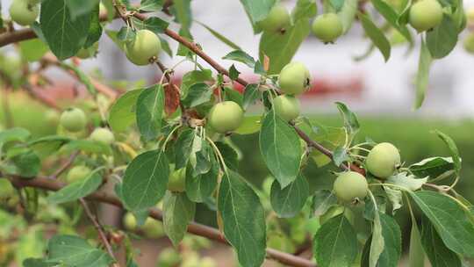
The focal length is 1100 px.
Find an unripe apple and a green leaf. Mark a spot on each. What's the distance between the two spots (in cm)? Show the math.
Unripe apple: at (143, 47), depth ≈ 89.7 cm
Green leaf: at (280, 148), depth ≈ 88.1 cm
Offset across the image ≈ 13.8 cm
Depth offset = 89.7 - 88.1 = 1.6 cm
Straight-line distance = √(offset across the image² + depth offset²) = √(13.8² + 1.6²) = 13.9 cm
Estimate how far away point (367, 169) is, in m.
0.933
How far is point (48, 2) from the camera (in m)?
0.879
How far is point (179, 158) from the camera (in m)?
0.901
